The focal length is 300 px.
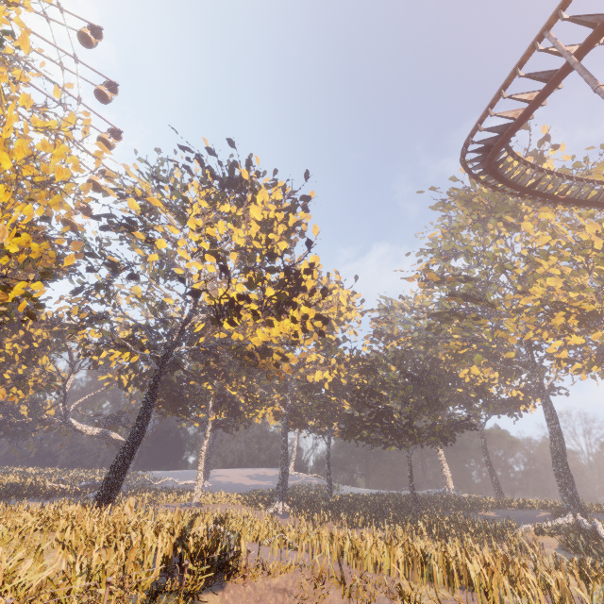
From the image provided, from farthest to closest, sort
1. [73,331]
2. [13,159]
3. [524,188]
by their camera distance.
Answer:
[73,331]
[524,188]
[13,159]

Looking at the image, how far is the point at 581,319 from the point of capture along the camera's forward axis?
2656cm

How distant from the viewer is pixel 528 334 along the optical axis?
29984 millimetres

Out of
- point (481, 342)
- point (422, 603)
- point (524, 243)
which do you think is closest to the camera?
point (422, 603)

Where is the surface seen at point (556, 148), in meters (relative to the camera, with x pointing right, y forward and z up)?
(29.24, 34.72, 17.63)

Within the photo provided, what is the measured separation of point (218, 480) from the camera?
72.1 meters

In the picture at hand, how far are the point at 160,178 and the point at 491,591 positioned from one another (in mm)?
28195

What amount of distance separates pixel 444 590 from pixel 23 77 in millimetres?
24042

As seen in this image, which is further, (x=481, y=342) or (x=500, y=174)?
(x=481, y=342)

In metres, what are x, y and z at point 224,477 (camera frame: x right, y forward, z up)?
(-20.09, 77.94, -45.18)

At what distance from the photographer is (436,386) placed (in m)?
35.6

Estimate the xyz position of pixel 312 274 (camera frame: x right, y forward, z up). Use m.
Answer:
(0.78, 21.69, 2.00)

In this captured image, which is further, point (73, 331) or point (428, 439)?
point (428, 439)

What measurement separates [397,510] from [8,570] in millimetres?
36078

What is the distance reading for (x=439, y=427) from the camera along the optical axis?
31.3 meters

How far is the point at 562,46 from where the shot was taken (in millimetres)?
8977

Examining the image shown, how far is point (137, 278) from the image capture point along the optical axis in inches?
815

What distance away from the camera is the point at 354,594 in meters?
10.1

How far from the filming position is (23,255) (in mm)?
9539

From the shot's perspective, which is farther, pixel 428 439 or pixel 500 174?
pixel 428 439

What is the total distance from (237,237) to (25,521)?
22.9 m

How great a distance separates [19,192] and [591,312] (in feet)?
127

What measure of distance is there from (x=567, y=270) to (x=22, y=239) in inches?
1553
